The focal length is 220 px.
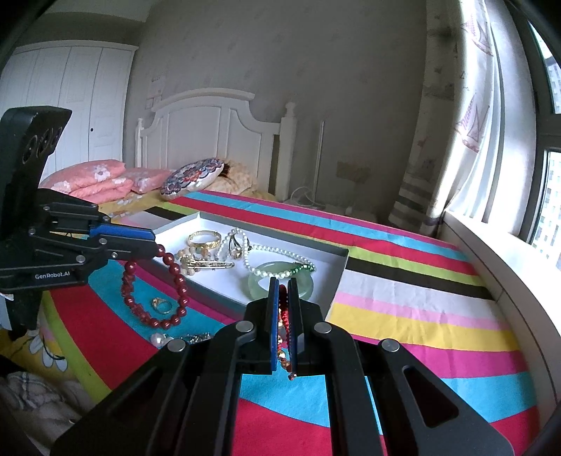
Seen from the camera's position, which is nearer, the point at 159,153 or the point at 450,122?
the point at 450,122

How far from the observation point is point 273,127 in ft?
3.830

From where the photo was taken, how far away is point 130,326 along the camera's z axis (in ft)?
0.567

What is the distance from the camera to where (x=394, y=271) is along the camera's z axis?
1.074ft

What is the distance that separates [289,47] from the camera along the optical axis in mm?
968

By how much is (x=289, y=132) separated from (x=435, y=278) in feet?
3.529

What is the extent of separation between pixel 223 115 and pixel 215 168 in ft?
1.605

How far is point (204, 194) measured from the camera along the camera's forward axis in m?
0.646

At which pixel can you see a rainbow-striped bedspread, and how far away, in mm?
[403, 298], 260 mm

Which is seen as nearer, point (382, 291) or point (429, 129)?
point (382, 291)

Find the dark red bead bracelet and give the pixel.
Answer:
[154, 288]

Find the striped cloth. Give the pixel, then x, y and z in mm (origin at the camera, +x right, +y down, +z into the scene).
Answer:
[403,316], at (154, 106, 228)

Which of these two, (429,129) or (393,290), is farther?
(429,129)

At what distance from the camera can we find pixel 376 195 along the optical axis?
1107mm

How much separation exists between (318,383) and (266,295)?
11.0 cm

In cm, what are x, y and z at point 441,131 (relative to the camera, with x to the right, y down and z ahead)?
(62.8, -39.8, 61.2)

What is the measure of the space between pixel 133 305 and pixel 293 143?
1190 millimetres

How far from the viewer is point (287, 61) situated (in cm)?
101.1

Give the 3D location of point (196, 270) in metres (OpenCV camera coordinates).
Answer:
(-0.117, 0.052, 0.278)

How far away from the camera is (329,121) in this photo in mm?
1066
